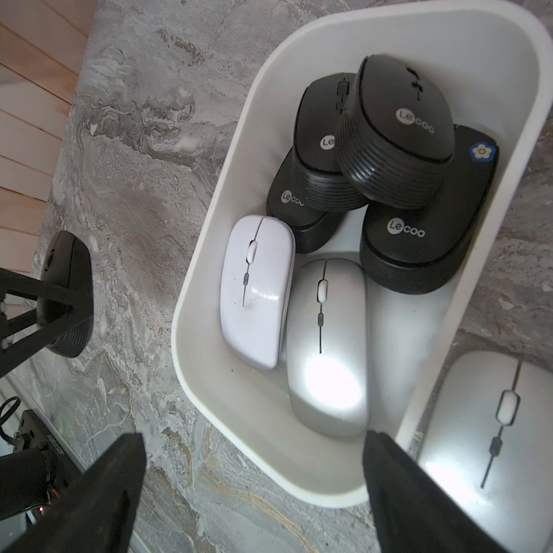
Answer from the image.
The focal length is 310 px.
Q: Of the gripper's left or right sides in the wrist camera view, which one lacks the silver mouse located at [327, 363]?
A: left
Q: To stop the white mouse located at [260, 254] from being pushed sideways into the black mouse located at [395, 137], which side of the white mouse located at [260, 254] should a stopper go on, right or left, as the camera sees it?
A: right
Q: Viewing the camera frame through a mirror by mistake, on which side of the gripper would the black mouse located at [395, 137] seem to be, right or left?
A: left
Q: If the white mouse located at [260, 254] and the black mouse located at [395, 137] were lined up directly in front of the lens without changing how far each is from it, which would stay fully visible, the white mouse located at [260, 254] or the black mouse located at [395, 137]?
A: the black mouse
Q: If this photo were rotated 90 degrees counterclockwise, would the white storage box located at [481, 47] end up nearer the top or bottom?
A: top
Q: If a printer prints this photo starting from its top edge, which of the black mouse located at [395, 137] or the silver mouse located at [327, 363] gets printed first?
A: the black mouse
